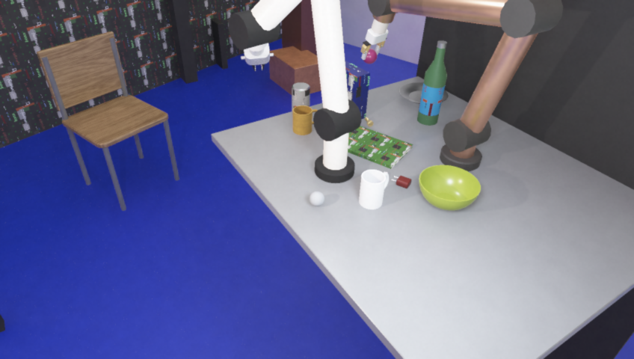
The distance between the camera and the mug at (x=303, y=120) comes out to 5.1 feet.
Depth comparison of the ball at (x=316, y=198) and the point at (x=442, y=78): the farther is the point at (x=442, y=78).
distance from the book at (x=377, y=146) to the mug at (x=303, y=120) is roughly 0.9 feet
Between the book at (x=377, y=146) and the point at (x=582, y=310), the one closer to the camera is the point at (x=582, y=310).
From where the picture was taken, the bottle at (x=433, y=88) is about 5.2 feet away.
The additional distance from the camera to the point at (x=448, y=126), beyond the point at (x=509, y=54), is 0.8 feet.
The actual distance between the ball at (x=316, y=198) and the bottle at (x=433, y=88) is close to 2.1 feet.
